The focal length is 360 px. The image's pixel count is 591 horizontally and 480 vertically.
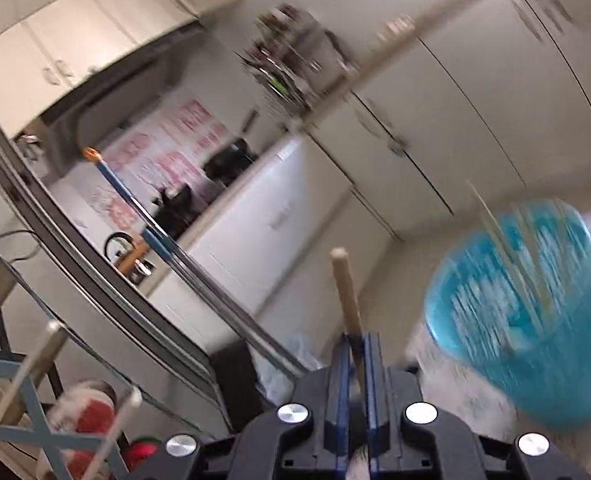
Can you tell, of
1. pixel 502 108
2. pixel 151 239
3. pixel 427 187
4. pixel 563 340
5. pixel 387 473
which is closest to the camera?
pixel 387 473

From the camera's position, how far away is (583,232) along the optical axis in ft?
0.577

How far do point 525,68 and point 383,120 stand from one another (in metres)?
0.581

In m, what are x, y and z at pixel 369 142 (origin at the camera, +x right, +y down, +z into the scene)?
(0.296, -0.404, 1.404)

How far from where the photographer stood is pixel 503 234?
25.2cm

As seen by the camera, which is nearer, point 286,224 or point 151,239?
point 151,239

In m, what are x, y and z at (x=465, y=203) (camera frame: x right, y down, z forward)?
(0.686, -0.158, 1.334)

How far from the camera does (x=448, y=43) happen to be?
0.921 m

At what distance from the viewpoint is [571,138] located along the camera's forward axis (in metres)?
0.854

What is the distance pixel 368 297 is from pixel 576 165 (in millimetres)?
1045

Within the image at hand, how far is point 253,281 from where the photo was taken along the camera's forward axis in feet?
4.228

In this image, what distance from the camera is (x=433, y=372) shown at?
0.399 meters

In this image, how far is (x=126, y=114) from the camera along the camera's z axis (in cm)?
173.2

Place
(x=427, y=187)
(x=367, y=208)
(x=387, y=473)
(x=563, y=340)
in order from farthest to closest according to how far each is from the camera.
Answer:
(x=367, y=208)
(x=427, y=187)
(x=563, y=340)
(x=387, y=473)

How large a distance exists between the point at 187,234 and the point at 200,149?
835 millimetres

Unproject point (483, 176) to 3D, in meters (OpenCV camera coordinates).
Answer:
(0.696, -0.249, 1.194)

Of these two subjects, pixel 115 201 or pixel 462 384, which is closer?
pixel 462 384

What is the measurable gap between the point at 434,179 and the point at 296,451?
1419 mm

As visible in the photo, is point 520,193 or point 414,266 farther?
point 414,266

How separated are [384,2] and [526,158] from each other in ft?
3.308

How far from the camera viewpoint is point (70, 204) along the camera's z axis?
1589mm

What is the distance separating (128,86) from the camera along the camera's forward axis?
1.518m

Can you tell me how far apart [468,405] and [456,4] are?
41.34 inches
